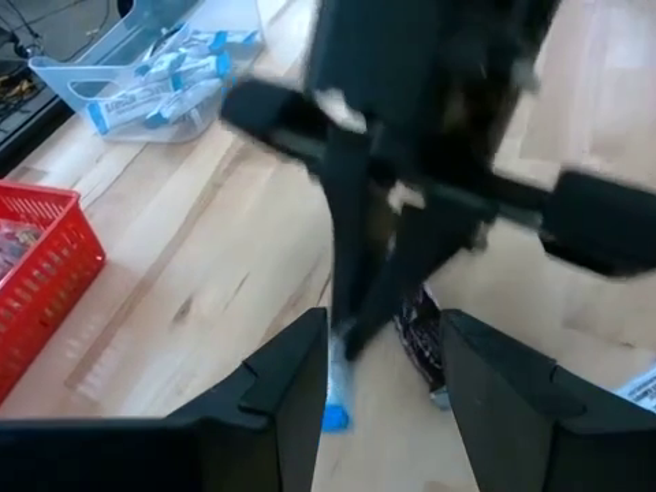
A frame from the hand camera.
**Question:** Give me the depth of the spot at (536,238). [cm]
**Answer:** 25.8

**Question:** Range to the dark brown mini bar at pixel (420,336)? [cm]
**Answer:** 23.1

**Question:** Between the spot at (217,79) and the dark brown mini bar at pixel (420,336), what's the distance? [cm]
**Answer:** 31.7

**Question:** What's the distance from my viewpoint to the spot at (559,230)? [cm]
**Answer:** 14.0

